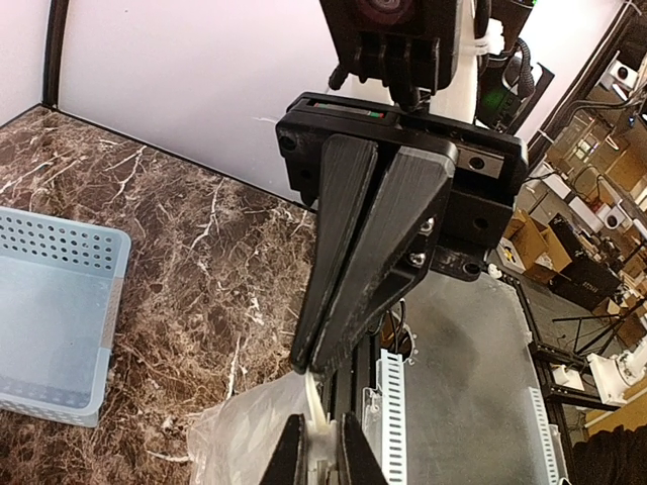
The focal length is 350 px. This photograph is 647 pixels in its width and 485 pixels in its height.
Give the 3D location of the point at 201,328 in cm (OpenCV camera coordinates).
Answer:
(-13.9, 10.4, 40.2)

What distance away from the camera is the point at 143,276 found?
1.360ft

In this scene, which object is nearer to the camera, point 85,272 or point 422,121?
point 422,121

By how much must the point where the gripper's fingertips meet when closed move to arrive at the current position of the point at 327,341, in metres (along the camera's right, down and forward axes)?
(0.001, -0.026, 0.006)

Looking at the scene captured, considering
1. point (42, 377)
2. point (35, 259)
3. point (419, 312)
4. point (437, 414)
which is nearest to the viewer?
point (42, 377)

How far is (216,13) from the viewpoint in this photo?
50.1 centimetres

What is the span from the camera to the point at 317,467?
0.079 meters

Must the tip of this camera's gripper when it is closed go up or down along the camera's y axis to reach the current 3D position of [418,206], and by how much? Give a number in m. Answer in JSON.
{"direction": "up", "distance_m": 0.066}

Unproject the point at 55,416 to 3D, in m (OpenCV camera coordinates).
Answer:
(-0.232, 0.154, 0.222)

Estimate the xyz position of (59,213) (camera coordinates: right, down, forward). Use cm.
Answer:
(-37.4, -4.5, 41.1)

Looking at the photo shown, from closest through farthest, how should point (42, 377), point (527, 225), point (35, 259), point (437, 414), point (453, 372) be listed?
point (42, 377) → point (35, 259) → point (437, 414) → point (453, 372) → point (527, 225)

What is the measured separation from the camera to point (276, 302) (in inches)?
18.91

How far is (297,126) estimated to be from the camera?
0.128m

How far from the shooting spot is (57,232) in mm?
321

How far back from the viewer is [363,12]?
2.86 inches

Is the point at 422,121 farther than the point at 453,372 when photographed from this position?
No

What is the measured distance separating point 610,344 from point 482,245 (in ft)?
10.896

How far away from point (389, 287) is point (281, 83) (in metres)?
0.549

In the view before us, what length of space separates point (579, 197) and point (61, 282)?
2.992 feet

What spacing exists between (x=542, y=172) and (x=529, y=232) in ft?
8.922

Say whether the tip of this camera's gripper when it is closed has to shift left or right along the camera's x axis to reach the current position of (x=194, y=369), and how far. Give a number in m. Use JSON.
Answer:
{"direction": "left", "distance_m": 0.140}

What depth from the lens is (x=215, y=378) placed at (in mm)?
366

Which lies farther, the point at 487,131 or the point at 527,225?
the point at 527,225

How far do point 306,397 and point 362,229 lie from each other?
54 mm

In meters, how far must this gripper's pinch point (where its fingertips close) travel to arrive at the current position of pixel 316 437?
0.006

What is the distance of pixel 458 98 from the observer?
0.114 meters

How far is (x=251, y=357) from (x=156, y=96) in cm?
53.9
